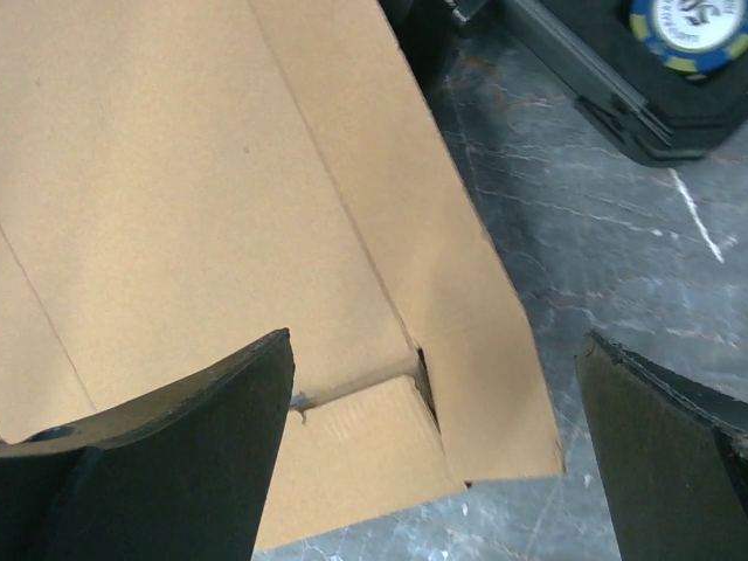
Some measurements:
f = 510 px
To back away from the box seen at (209, 195), should the gripper move toward the left or right side of the image?
Answer: Right
If a marble started at the foam-lined black case seen at (663, 116) and rolled straight toward the right edge of the photo, would it cross the photo's centre line?
Answer: No
